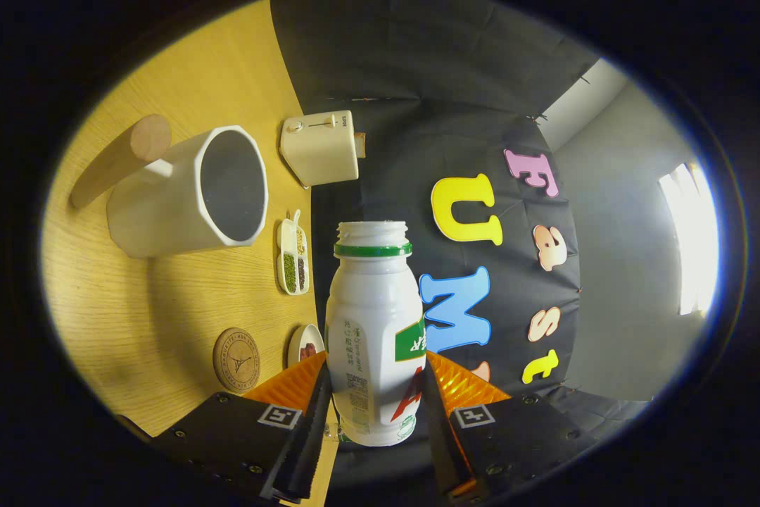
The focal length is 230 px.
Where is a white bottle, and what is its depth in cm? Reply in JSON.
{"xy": [374, 331], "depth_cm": 9.4}
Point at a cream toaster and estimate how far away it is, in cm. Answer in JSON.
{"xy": [319, 148], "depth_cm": 43.1}
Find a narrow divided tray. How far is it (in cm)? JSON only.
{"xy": [293, 257], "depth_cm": 47.2}
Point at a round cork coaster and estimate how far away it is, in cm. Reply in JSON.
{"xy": [236, 360], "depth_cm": 22.5}
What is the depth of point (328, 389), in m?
0.106
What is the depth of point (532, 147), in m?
0.861
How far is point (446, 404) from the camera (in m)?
0.079
